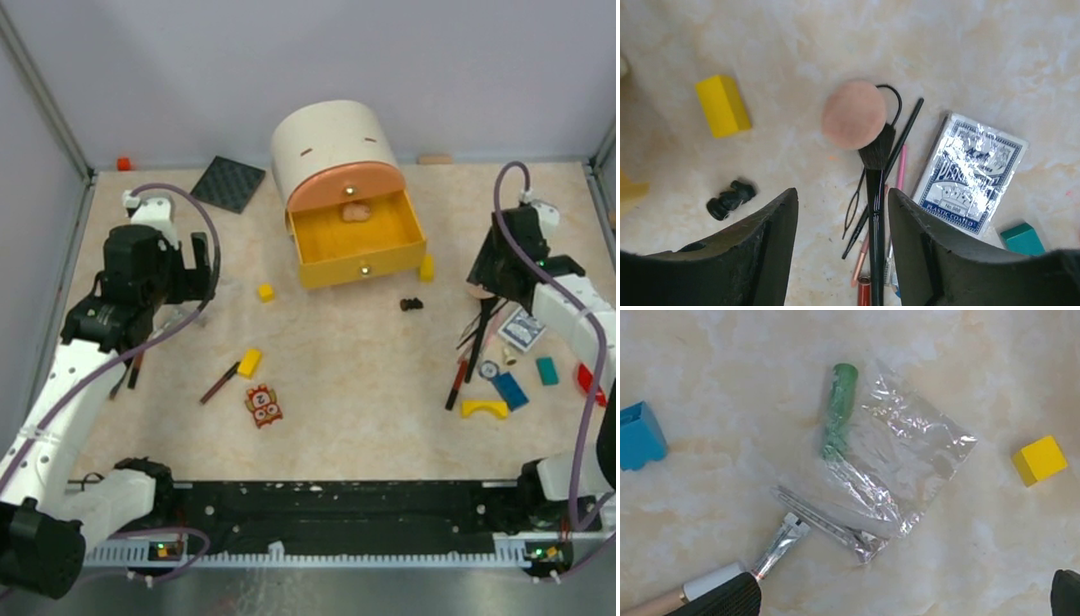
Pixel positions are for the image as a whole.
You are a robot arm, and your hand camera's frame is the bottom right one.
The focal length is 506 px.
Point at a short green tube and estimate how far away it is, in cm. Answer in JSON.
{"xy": [838, 411], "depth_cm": 35.2}
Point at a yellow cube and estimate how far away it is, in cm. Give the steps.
Pixel: (1039, 460)
Opposite edges: (1017, 472), (1060, 449)
Size in pixels = √((1060 − 1017)² + (472 − 449)²) = 49 px
Actual size ≈ 3.3 cm
Distance = focal length × actual size / size in pixels = 506 × 3.3 / 49 = 34.1 cm
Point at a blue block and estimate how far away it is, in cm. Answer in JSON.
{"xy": [632, 435], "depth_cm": 33.0}
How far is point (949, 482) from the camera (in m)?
0.364
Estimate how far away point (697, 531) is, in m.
0.352
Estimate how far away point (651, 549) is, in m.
0.349
